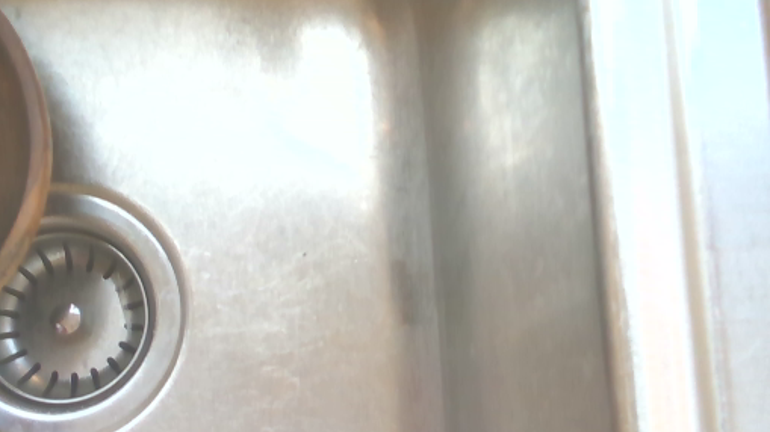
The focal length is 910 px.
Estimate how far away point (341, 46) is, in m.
0.395
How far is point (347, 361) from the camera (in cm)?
38.4
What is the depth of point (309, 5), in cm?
39.6
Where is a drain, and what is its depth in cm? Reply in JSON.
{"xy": [62, 336], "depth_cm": 38.7}
